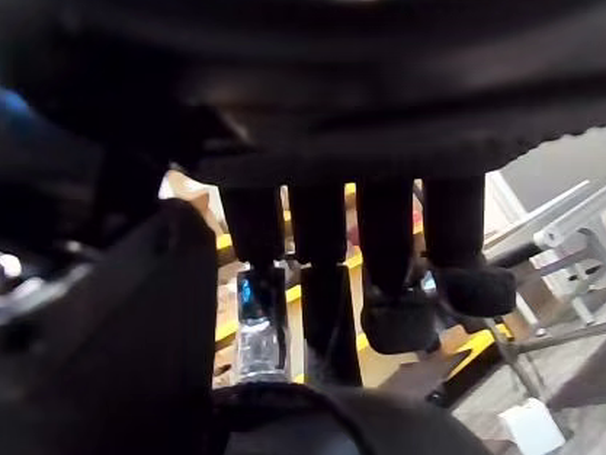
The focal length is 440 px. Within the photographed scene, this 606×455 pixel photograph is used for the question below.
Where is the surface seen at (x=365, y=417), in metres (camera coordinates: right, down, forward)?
(0.010, 0.031, 0.068)

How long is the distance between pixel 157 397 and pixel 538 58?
0.206ft

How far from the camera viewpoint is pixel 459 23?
0.047 m

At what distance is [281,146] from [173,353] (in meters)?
0.032

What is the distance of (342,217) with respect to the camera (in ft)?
0.385

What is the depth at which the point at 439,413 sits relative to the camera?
7.4 cm

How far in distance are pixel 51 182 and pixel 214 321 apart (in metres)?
0.030

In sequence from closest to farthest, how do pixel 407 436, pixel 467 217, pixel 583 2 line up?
1. pixel 583 2
2. pixel 407 436
3. pixel 467 217

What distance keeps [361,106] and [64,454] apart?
5.2 centimetres

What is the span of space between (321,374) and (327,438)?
48 millimetres

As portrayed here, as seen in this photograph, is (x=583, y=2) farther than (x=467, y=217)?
No

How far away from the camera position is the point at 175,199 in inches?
2.53

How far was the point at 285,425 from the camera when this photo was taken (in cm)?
7.2

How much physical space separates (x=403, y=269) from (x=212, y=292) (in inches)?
2.39

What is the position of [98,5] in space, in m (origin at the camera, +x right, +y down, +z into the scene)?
(-0.020, -0.021, 0.045)

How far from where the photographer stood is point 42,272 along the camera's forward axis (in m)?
0.048

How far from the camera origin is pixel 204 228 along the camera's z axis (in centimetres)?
6.6

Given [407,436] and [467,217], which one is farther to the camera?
[467,217]

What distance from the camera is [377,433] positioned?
0.216 feet

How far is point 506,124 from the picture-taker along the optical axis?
58 mm

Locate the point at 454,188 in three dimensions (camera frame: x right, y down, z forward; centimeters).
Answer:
(3.7, -0.9, 10.8)

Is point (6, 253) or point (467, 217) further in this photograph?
point (467, 217)

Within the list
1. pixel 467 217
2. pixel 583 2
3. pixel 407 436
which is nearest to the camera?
pixel 583 2
